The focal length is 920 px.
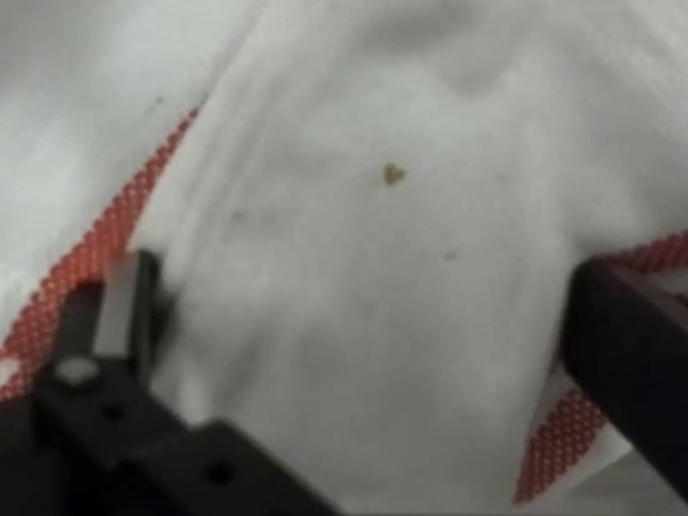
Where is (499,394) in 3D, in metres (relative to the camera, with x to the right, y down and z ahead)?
(0.026, 0.023, 0.167)

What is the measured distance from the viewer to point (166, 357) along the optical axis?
0.157 m

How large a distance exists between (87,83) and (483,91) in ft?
0.204

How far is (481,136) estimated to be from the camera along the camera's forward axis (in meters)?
0.150

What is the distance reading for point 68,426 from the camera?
10.7 centimetres

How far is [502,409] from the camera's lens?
0.552 feet

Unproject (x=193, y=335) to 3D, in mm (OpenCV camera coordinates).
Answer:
(-26, 13, 156)

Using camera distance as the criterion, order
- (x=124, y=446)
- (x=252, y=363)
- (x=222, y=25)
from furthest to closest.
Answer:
(x=252, y=363)
(x=222, y=25)
(x=124, y=446)

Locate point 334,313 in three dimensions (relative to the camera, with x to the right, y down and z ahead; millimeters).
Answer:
(-2, 9, 158)

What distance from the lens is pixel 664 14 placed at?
0.467 feet

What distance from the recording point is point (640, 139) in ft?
0.490

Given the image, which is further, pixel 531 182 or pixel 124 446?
pixel 531 182

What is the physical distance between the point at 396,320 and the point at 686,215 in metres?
0.048

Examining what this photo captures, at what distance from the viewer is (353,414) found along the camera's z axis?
0.545 ft

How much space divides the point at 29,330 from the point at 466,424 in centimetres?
7.7

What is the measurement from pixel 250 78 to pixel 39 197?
0.131 ft

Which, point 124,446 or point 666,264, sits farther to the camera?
point 666,264

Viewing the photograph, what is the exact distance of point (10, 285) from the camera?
14.8 centimetres

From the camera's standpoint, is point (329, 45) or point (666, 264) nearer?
point (329, 45)

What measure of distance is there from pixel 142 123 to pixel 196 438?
0.204 feet

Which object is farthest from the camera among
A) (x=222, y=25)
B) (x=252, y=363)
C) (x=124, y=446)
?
(x=252, y=363)

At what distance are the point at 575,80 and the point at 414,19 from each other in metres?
0.026

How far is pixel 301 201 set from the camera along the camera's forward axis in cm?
15.0
